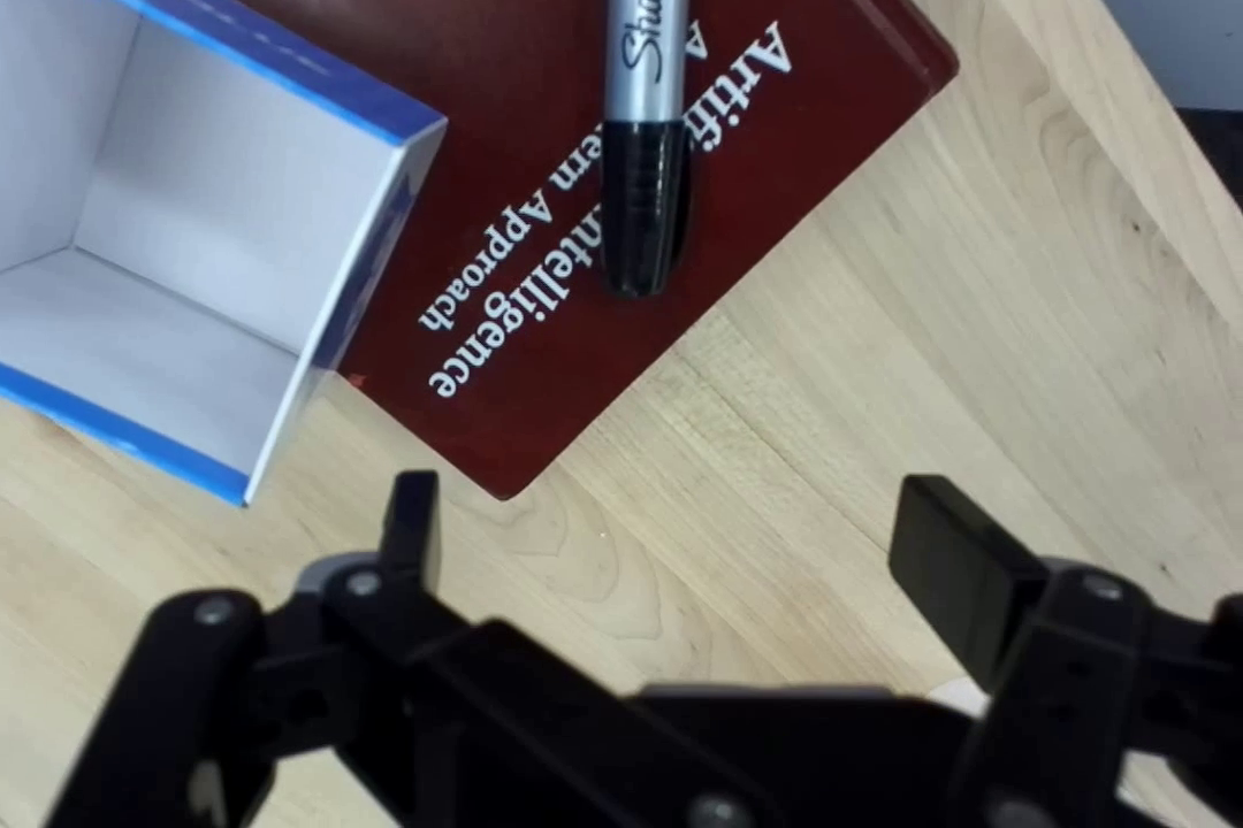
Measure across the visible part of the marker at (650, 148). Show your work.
True span ≈ 2.3 cm
Edge pixels: (602, 148), (687, 148)
Span in pixels = 687 − 602 = 85 px
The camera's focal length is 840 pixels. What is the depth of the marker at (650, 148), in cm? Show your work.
Distance = focal length × true span ÷ span in pixels = 840 × 2.3 ÷ 85 = 22.7 cm
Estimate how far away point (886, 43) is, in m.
0.235
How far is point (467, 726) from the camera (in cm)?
8.8
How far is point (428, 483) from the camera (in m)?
0.149
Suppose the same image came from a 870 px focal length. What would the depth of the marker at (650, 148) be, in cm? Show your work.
Distance = focal length × true span ÷ span in pixels = 870 × 2.3 ÷ 85 = 23.5 cm
